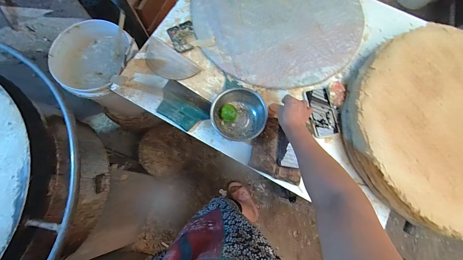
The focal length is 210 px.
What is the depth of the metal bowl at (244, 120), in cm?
65.1
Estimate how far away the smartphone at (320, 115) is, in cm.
68.3
